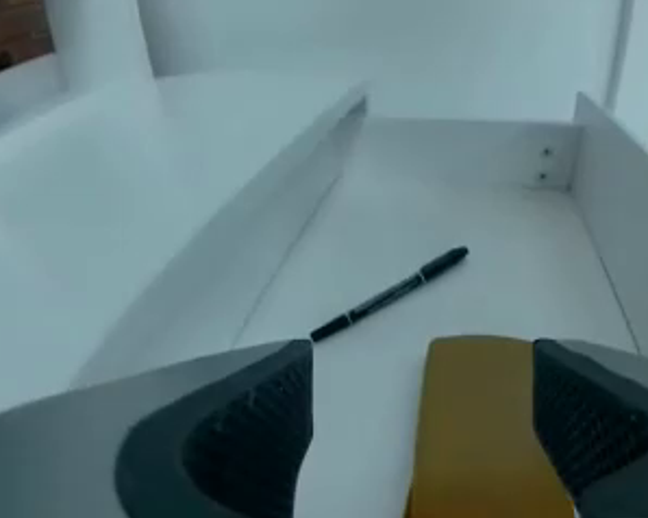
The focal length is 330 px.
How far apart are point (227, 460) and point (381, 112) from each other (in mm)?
562

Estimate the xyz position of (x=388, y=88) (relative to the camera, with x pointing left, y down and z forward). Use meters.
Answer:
(-0.099, -0.288, 0.499)

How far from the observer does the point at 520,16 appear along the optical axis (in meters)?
0.342

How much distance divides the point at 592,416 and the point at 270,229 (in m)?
0.243

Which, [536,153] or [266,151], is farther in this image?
[536,153]

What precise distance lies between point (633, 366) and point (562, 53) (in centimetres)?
54.6

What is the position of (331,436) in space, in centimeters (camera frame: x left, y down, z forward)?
(-0.1, 10.3, 19.0)

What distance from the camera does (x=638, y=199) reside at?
15.9 cm

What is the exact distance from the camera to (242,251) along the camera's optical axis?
237mm

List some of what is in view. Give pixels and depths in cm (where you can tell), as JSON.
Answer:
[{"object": "case", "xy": [483, 490]}, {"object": "pen", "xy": [392, 294], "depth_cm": 24.5}]

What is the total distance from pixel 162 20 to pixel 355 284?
2.178ft

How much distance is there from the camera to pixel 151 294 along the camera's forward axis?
11.7 cm

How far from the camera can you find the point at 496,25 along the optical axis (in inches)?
14.37

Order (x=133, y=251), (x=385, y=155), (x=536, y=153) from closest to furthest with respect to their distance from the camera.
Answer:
(x=133, y=251), (x=536, y=153), (x=385, y=155)

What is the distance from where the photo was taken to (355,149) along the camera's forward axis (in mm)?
367

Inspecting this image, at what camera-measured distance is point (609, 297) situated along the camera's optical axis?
19.8 centimetres

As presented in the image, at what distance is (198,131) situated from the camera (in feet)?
0.733
